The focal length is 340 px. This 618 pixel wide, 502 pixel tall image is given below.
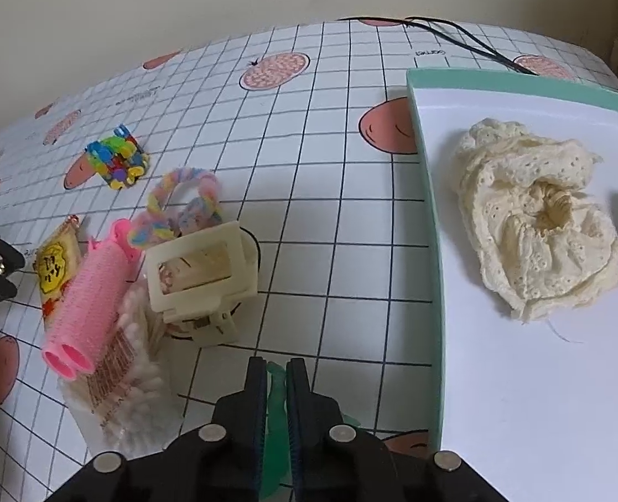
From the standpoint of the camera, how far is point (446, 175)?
17.8 centimetres

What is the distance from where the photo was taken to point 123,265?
166mm

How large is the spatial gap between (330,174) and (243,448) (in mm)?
162

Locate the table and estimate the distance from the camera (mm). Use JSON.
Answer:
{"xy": [321, 196], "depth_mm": 192}

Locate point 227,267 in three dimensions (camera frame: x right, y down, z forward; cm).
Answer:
(-3.6, 0.7, 14.8)

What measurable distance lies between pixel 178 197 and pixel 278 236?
0.06m

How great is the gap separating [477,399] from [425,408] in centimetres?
2.2

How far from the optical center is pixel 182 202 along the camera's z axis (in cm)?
18.1

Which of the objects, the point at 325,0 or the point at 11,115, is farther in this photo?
the point at 11,115

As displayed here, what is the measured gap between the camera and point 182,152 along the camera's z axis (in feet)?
0.80

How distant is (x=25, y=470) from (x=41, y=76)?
69.4 centimetres

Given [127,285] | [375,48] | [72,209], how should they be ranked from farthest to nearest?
1. [375,48]
2. [72,209]
3. [127,285]

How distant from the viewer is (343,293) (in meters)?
0.16

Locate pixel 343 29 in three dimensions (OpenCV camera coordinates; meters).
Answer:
(0.043, -0.238, 0.310)

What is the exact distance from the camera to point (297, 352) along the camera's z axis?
14.8cm

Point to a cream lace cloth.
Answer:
(536, 224)

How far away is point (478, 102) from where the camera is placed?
0.654 ft

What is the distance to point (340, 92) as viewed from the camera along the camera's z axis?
0.802 feet

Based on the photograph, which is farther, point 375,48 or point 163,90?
point 163,90
